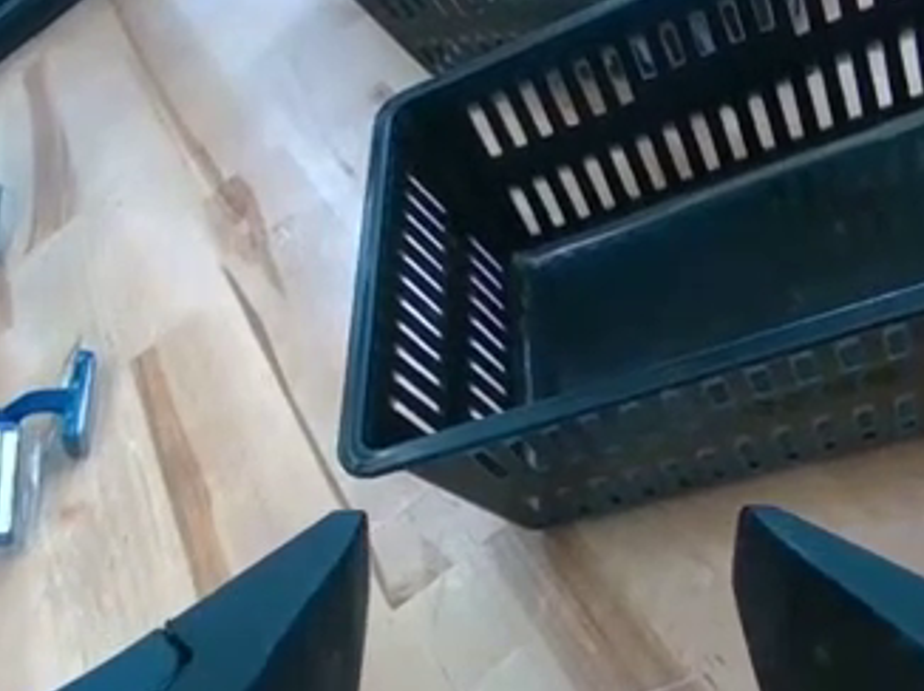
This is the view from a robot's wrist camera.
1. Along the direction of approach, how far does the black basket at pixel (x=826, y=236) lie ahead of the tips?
Approx. 11.5 cm
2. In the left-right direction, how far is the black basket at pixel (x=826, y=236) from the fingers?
Right 6.8 cm
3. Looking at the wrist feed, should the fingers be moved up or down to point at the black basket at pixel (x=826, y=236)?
Up
